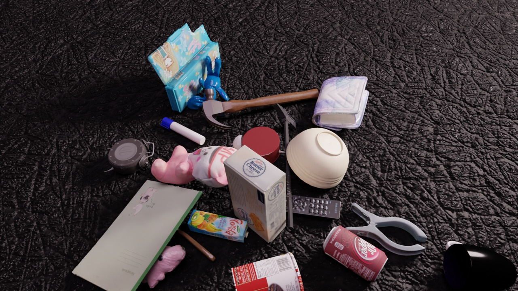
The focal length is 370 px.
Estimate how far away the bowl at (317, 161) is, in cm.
84.8
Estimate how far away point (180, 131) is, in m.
0.97
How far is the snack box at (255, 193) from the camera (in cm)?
73.4
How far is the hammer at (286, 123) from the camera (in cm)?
85.8
